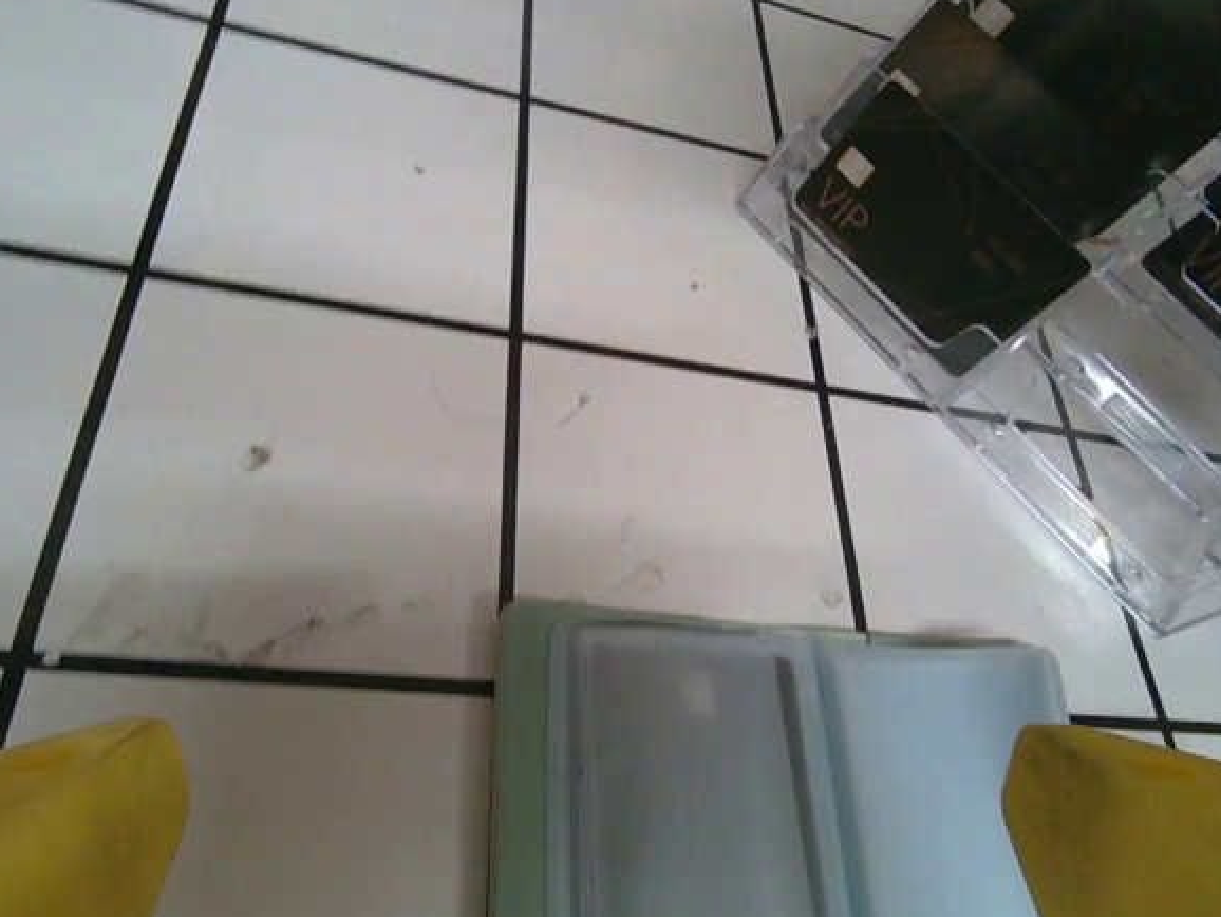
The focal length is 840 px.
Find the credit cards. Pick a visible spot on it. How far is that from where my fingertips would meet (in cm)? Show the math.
Where the fingertips would meet: pixel (595, 763), depth ~ 9.4 cm
Credit cards: pixel (947, 201), depth ~ 27.2 cm
Ahead = object depth - fingertip depth = 27.2 - 9.4 = 17.8 cm
Right of the fingertips ~ 11.8 cm
Down from the fingertips ~ -11.8 cm
Total distance = sqrt(ahead**2 + right**2 + down**2) = sqrt(17.8**2 + 11.8**2 + (-11.8)**2) = 24.4 cm
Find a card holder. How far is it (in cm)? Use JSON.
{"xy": [778, 793], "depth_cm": 19.9}
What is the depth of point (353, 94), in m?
0.263
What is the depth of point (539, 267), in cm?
25.4
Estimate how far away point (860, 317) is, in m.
0.285
